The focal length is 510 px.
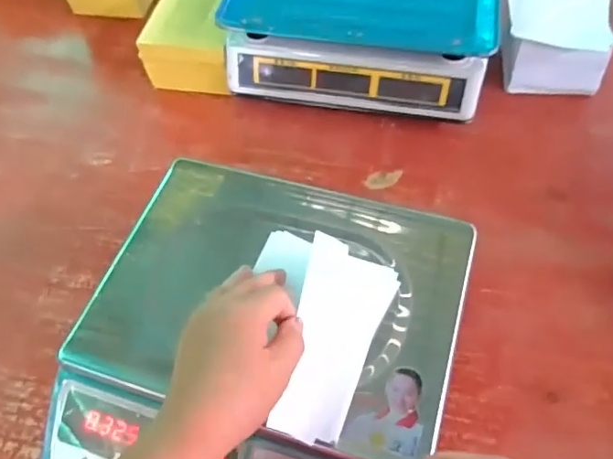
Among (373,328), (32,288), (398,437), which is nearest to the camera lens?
(398,437)

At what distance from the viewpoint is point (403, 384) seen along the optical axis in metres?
0.372

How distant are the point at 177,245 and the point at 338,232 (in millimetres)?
146

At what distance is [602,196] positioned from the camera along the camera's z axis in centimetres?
60.2

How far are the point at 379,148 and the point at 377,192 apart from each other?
2.75 inches

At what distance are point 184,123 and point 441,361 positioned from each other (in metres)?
0.463

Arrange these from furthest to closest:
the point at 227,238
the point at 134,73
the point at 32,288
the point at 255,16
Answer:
the point at 134,73
the point at 255,16
the point at 32,288
the point at 227,238

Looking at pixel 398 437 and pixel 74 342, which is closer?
pixel 398 437

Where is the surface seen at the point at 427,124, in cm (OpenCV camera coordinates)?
(15.6, -13.2, 67.8)

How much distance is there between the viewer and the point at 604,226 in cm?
57.5

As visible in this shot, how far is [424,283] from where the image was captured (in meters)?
0.427

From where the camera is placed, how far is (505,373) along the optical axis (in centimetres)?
47.4

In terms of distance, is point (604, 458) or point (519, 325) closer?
point (604, 458)

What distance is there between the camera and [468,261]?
0.439m

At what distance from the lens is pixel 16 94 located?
0.755 metres

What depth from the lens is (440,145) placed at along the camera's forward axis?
65.5 centimetres

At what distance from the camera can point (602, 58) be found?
65.0 cm

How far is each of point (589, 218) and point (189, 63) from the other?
521 mm

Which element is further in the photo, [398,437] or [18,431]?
[18,431]

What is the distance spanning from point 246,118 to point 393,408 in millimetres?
444

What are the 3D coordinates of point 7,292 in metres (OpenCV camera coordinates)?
(-0.328, 0.070, 0.550)

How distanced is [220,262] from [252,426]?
181 mm

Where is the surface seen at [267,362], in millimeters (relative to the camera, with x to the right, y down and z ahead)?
(-24, 82, 305)
